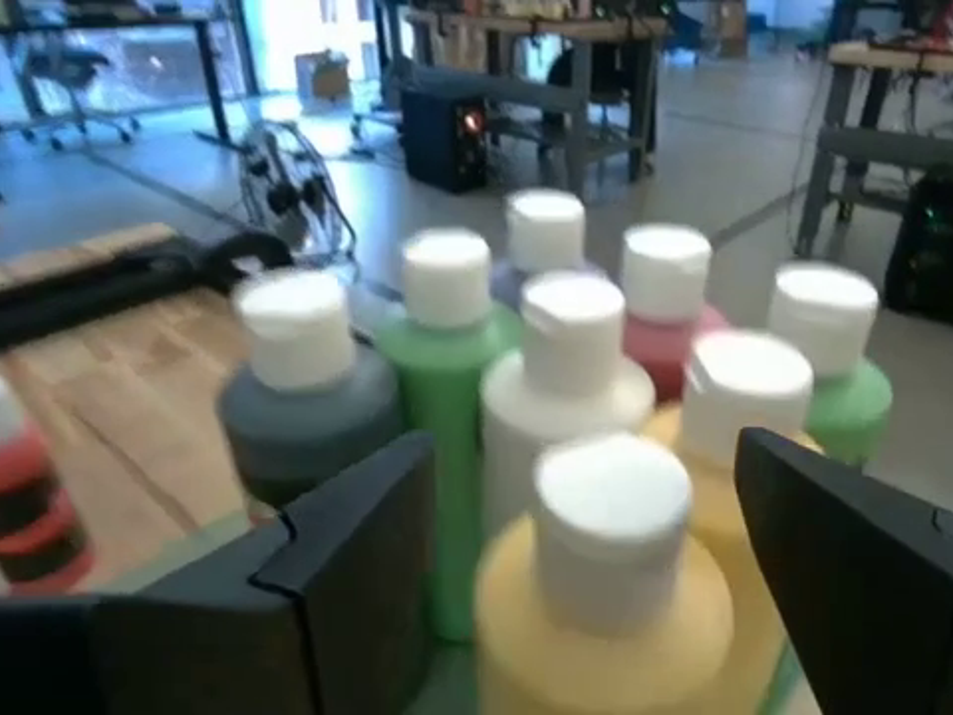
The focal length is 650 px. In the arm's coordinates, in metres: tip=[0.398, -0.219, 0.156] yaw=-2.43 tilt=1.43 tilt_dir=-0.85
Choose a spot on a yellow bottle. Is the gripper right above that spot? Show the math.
Yellow bottle: pixel (602, 576)
Spot straight below the gripper: (602, 477)
Offset right in the image: about 0.000 m
Offset up in the image: about -0.013 m
Image right, in the arm's axes = (cos(yaw), sin(yaw)) = (cos(-2.43), sin(-2.43)) = (-0.757, -0.653)
Image up, in the arm's axes = (-sin(yaw), cos(yaw)) = (0.653, -0.757)
Move = offset right * image right + offset up * image up = 0.000 * (-0.757, -0.653) + (-0.013) * (0.653, -0.757) = (-0.008, 0.010) m
Goal = tip + move = (0.398, -0.219) + (-0.008, 0.010) = (0.390, -0.209) m
Distance to move = sqrt((-0.008)^2 + 0.010^2) = 0.013 m
Lined up (within 0.02 m)? 0.013 < 0.02, so yes
